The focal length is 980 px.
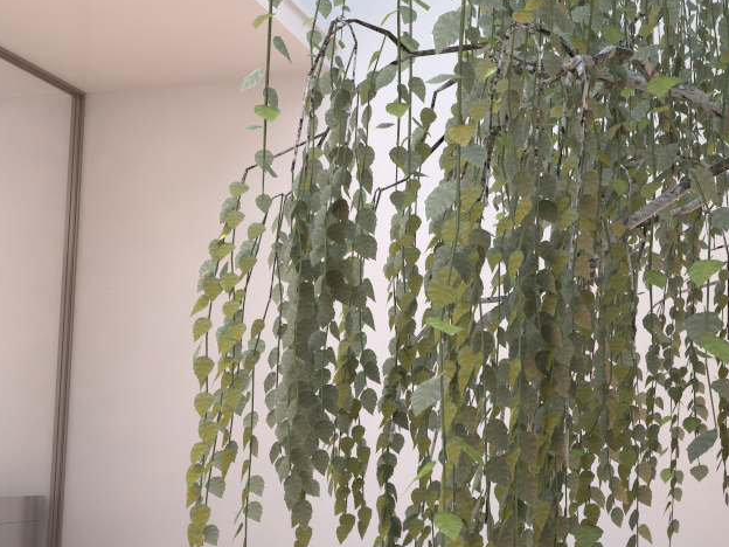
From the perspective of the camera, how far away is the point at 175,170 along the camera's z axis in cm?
450

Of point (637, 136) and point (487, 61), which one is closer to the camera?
point (487, 61)

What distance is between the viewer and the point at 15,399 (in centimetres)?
422

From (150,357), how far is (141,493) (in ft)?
1.82

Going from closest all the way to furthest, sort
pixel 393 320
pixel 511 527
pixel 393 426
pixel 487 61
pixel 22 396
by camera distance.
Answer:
pixel 487 61 → pixel 511 527 → pixel 393 426 → pixel 393 320 → pixel 22 396

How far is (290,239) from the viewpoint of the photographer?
95 cm

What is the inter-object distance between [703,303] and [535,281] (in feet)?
9.84

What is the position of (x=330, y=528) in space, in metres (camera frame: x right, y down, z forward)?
(-0.11, 1.00, 3.94)

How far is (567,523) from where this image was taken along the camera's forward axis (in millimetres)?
955

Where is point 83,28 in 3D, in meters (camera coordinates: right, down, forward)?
(-1.00, -0.88, 4.07)

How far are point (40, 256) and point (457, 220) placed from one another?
3870mm

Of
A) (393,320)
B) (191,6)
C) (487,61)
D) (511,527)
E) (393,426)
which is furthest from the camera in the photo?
(191,6)

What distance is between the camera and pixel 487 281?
3.89 m

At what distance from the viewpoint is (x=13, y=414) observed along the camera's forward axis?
165 inches

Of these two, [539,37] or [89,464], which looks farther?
[89,464]

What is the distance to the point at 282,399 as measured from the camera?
972 mm

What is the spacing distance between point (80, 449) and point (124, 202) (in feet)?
3.39

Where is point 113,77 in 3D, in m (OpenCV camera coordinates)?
(-1.00, -0.79, 4.53)

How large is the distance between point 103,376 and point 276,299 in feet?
11.4

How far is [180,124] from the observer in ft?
14.9

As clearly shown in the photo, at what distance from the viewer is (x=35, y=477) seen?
428 centimetres

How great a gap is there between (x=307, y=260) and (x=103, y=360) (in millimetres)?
3666

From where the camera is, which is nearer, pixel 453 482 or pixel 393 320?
pixel 453 482
